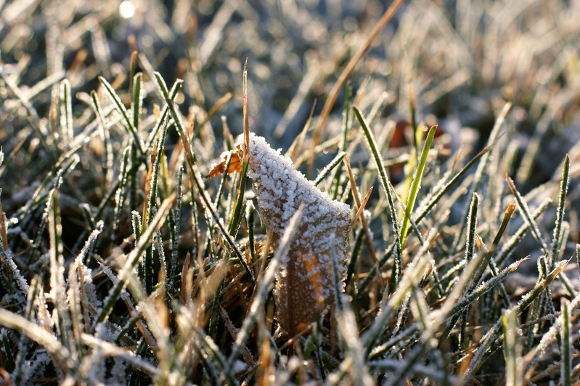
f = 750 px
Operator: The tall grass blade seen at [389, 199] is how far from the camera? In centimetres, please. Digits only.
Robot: 18
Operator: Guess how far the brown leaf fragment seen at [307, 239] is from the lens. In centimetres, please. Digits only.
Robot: 18
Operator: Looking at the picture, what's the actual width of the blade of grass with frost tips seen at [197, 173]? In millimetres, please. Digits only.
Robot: 2
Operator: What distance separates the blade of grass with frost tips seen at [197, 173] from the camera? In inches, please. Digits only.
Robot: 7
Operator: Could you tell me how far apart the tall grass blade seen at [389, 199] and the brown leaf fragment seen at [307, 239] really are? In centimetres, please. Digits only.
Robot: 2
